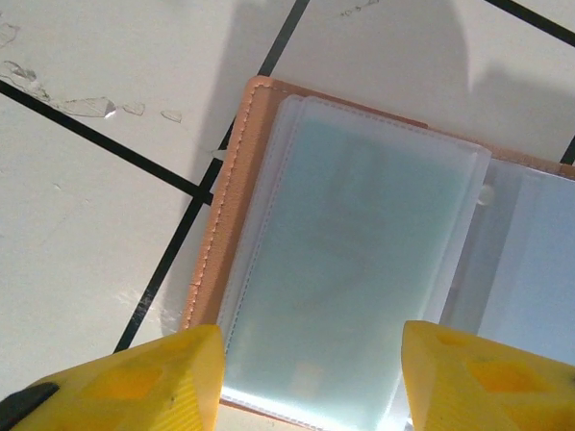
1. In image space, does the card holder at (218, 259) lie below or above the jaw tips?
Above
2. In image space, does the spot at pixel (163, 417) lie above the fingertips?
No
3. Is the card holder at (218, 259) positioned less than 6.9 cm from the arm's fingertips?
Yes
